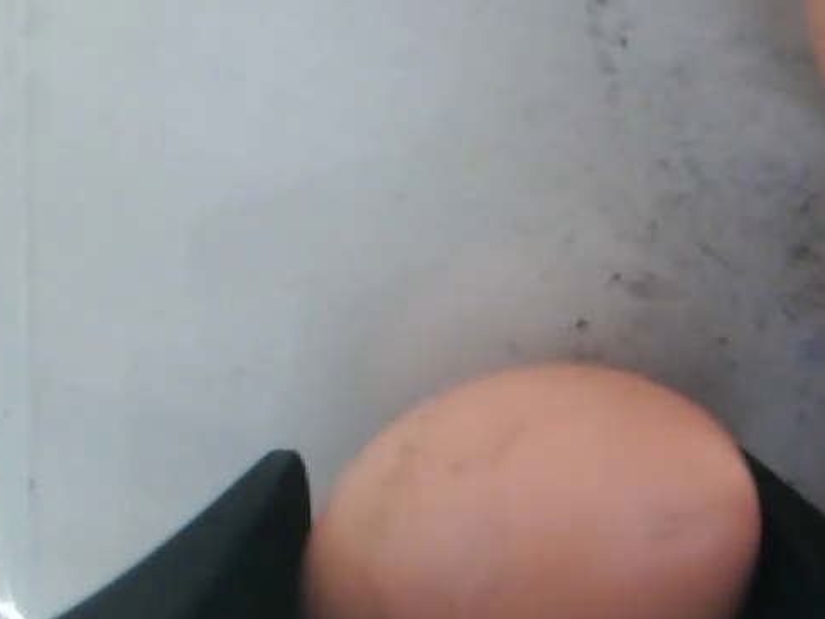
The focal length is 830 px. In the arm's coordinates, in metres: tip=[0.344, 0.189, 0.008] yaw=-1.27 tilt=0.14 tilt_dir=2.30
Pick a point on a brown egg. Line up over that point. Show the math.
Brown egg: pixel (528, 559)
Where the gripper would land: (510, 508)
Error right in the picture ~ 0.005 m
Error up in the picture ~ 0.017 m (as if seen from straight overhead; perspective puts the point's pixel below the landing spot)
Picture right, in the arm's axes = (cos(yaw), sin(yaw)) = (cos(-1.27), sin(-1.27)) = (0.296, -0.955)
Picture up, in the arm's axes = (-sin(yaw), cos(yaw)) = (0.955, 0.296)
Move = error right * picture right + error up * picture up = 0.005 * (0.296, -0.955) + 0.017 * (0.955, 0.296) = (0.018, 0.000) m
Target = tip + move = (0.344, 0.189) + (0.018, 0.000) = (0.362, 0.189) m
Length of the move = sqrt(0.018**2 + 0.000**2) = 0.018 m
Lined up before moving (within 0.02 m)? 0.018 < 0.02, so yes
